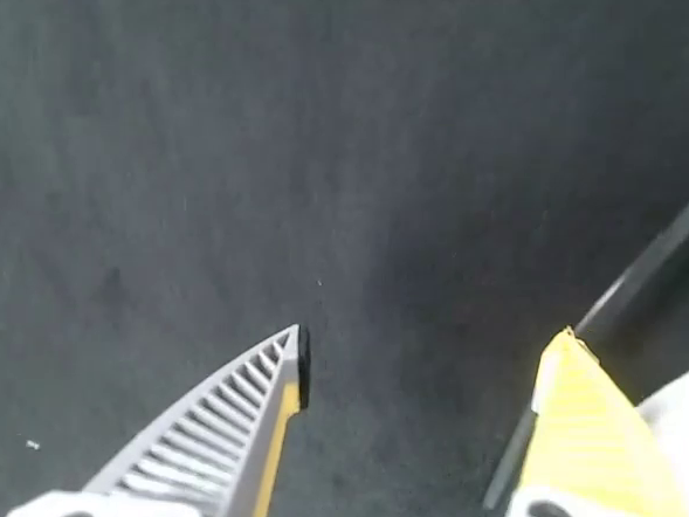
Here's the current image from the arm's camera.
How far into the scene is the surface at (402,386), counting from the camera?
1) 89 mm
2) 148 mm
2)
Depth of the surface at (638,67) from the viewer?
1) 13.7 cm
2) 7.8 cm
1)
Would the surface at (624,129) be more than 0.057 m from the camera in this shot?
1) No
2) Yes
2)
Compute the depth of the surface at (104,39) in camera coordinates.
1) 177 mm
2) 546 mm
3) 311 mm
1)
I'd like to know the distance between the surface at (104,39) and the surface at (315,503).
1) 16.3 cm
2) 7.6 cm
1)
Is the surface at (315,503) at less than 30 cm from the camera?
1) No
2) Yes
2)
